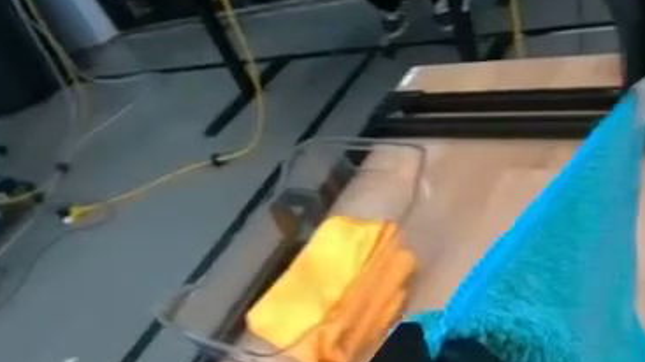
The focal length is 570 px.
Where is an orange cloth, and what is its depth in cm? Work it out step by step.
Pixel: (329, 310)
Edge pixels: (289, 355), (396, 227)
Size in pixels = sqrt((396 - 289)^2 + (355 - 227)^2) = 167 px
Physical size: about 16.3 cm
Depth = focal length * physical size / size in pixels = 570 * 16.3 / 167 = 55.6 cm
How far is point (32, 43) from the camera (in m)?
4.482
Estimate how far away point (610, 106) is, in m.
0.649
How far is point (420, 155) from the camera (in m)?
0.721
